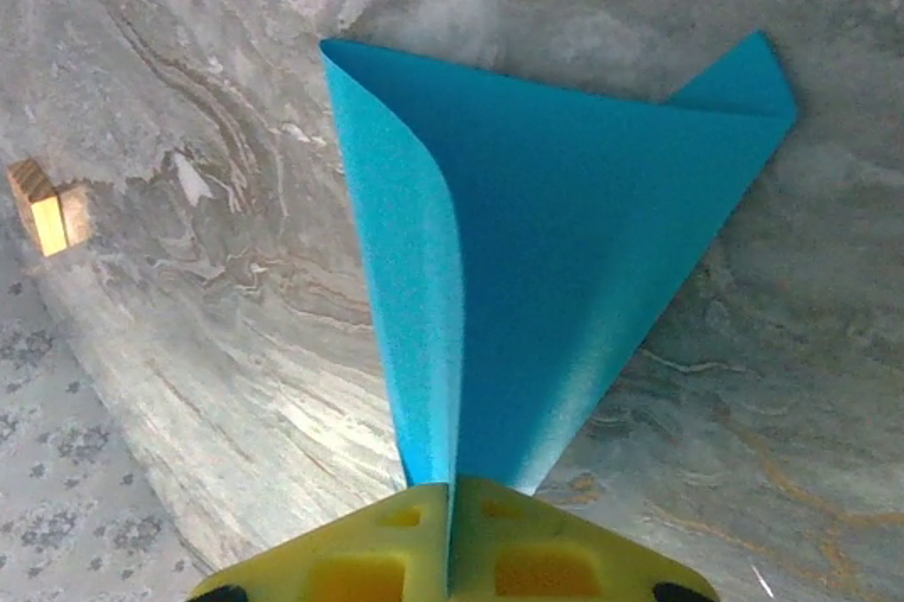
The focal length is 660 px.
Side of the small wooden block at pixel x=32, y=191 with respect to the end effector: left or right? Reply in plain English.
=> To line up with the small wooden block at pixel x=32, y=191, the gripper must shift left.
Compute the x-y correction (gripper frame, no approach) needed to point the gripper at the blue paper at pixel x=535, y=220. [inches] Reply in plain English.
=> The sideways and vertical offset from the gripper's axis to the blue paper at pixel x=535, y=220 is 0.5 in to the right and 1.4 in up.
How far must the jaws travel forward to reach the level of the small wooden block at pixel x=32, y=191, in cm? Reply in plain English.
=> The gripper's remaining advance to be level with the small wooden block at pixel x=32, y=191 is 27.5 cm.
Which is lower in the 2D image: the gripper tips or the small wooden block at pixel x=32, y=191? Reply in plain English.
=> The gripper tips are lower in the 2D image.
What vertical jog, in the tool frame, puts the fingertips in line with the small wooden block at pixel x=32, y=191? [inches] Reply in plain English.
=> The up/down move of the end effector in its own frame that lines it up with the small wooden block at pixel x=32, y=191 is 1.8 in down.
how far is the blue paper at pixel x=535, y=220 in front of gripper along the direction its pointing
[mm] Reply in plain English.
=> The axial distance from the jaws to the blue paper at pixel x=535, y=220 is 21 mm.
